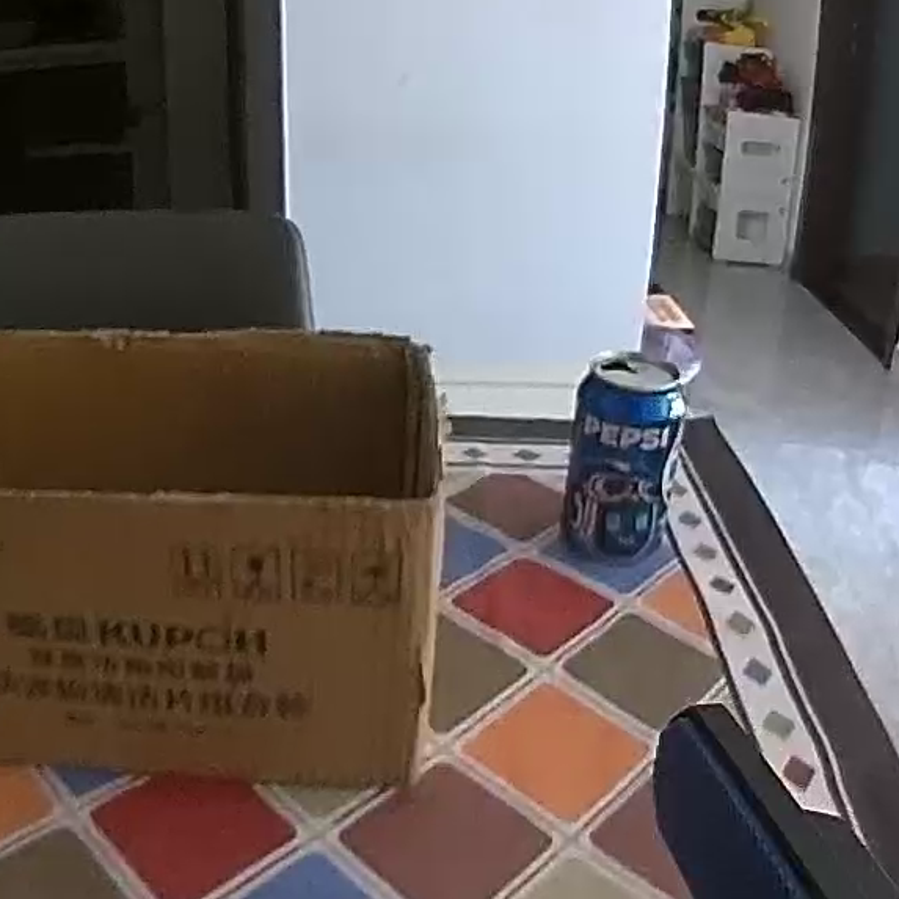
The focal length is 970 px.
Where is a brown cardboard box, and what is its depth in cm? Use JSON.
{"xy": [123, 551], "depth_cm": 33.7}
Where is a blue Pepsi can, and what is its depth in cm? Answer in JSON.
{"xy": [628, 424], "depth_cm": 50.1}
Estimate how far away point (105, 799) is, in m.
0.392
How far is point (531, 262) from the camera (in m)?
1.520
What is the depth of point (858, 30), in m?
2.810
